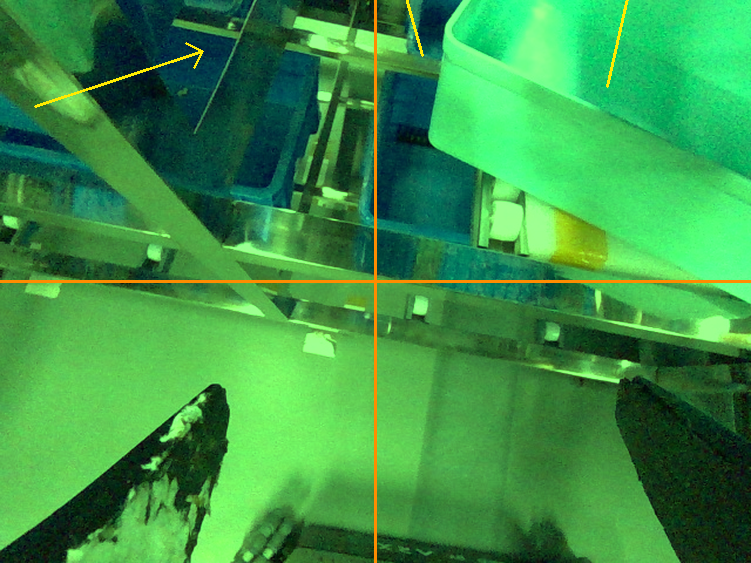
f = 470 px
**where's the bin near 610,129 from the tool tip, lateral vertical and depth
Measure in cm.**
Head 11.8 centimetres right, 1.5 centimetres up and 19.8 centimetres forward.

